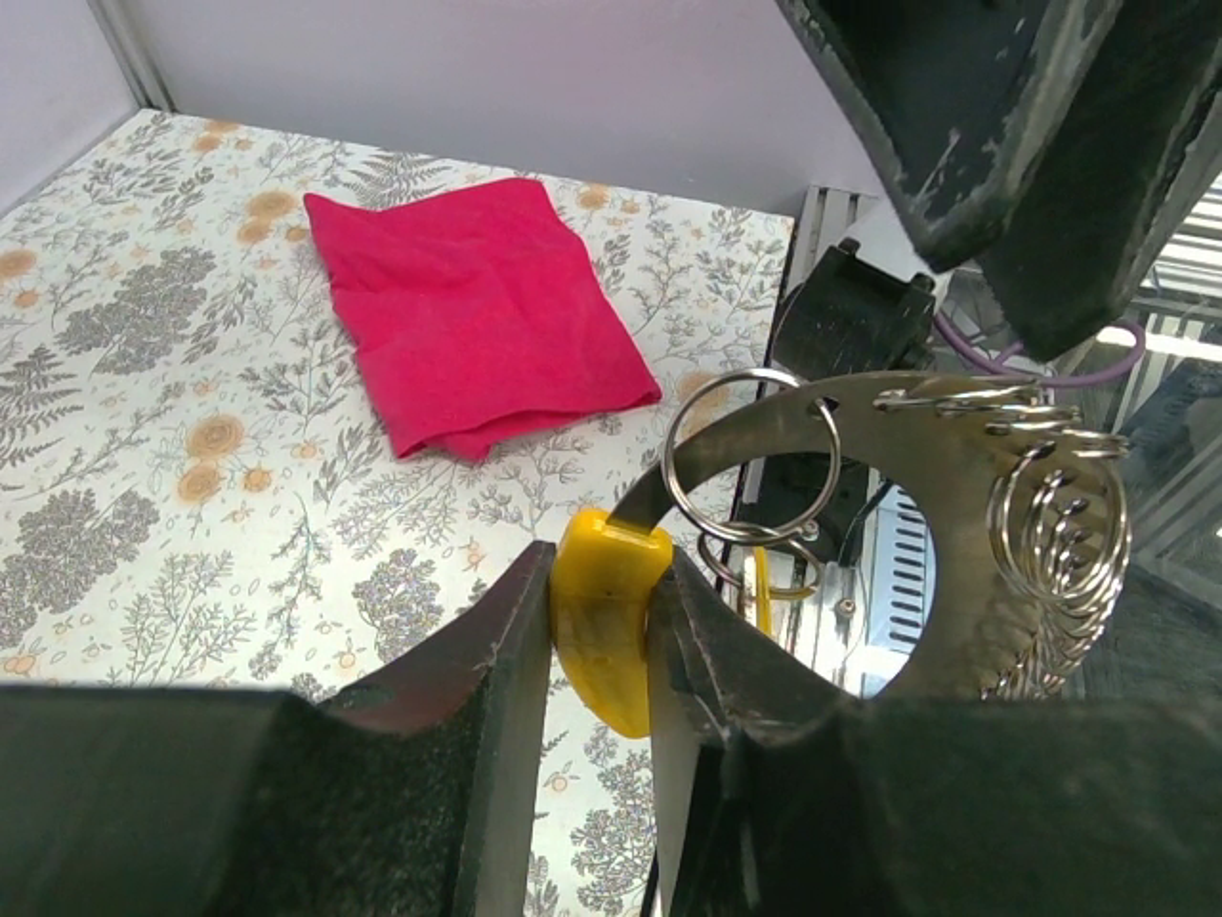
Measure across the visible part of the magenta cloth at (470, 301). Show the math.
Physical size ≈ 19.6 cm
Edge pixels: (356, 339), (589, 263)
Size in pixels = √((589 - 356)² + (339 - 263)²) = 245 px
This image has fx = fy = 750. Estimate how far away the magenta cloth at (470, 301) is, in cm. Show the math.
Distance from the camera = focal length × physical size / size in pixels = 750 × 19.6 / 245 = 60.0 cm
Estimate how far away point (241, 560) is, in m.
0.470
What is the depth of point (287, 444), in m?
0.524
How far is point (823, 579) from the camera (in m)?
0.466
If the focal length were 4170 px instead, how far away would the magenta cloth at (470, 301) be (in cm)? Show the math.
Distance from the camera = focal length × physical size / size in pixels = 4170 × 19.6 / 245 = 333.6 cm
